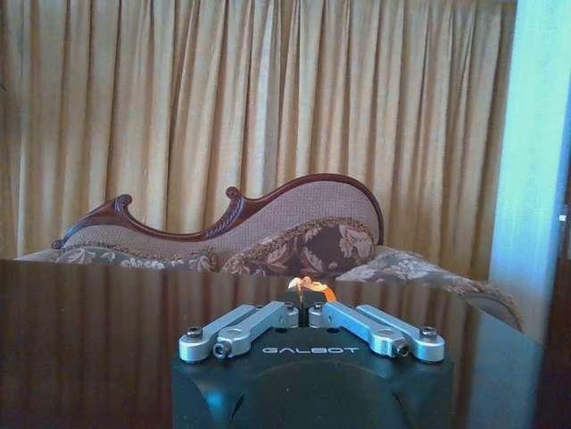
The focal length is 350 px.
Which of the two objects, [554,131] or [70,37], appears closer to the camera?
[554,131]

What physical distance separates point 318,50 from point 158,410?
8.104 feet

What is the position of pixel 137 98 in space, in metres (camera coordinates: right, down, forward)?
(-0.950, -0.779, 2.292)

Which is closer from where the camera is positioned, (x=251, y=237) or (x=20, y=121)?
(x=251, y=237)

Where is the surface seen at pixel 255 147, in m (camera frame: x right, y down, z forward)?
(-0.174, -0.463, 2.320)

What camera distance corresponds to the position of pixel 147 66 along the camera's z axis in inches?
89.81

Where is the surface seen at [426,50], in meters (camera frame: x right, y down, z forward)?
(0.996, -1.150, 2.399)

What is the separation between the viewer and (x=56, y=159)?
228.3cm

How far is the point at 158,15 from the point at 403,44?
5.415 ft

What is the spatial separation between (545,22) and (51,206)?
10.089 feet

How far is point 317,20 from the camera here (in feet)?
7.645

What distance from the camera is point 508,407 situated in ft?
0.970

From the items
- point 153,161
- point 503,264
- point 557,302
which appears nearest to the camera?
point 557,302

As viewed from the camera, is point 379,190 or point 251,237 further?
point 379,190

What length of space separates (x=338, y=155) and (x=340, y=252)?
103.6cm

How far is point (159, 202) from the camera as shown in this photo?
230.8 cm

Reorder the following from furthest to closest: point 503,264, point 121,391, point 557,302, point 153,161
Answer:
point 153,161
point 503,264
point 557,302
point 121,391

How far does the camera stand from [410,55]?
239.3cm

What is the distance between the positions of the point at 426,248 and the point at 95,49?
257.2cm

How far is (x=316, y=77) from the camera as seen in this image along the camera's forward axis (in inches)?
92.74

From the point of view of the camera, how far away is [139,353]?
337mm

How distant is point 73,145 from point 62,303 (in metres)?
2.204

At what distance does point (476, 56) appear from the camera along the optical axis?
2.432 m
